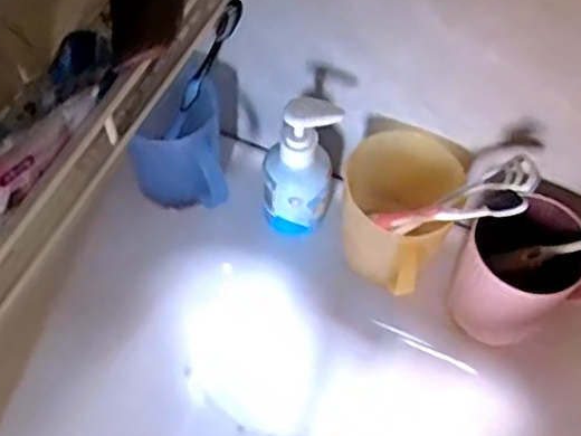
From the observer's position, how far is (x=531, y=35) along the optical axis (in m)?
0.462

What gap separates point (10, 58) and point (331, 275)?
0.322 m

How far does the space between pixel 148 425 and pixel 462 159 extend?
0.356 m

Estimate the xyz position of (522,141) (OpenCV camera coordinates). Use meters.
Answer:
(0.165, -0.055, 0.532)

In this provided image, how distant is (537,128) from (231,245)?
278 millimetres

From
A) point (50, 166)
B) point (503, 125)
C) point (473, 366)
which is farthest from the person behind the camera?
point (473, 366)

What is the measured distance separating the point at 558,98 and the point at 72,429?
18.51 inches

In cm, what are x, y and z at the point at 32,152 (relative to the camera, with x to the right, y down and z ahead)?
(-13.8, -3.5, 40.1)

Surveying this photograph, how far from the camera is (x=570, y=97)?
485 mm

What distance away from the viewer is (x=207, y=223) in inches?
25.71

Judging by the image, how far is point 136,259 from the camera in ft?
2.146

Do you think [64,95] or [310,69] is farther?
[310,69]

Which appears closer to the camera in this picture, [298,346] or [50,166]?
[50,166]

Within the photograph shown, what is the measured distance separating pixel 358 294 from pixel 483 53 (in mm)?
253

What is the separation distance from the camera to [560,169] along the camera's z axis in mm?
536

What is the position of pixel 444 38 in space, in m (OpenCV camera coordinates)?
(0.100, -0.117, 0.488)

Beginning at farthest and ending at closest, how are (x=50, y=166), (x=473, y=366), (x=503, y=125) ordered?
1. (x=473, y=366)
2. (x=503, y=125)
3. (x=50, y=166)

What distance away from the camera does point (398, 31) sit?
50.2 centimetres

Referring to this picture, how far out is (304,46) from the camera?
552 millimetres

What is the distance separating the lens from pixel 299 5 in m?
0.525

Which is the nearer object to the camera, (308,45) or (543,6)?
(543,6)

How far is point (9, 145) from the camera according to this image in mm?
386

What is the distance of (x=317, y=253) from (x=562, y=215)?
0.212m
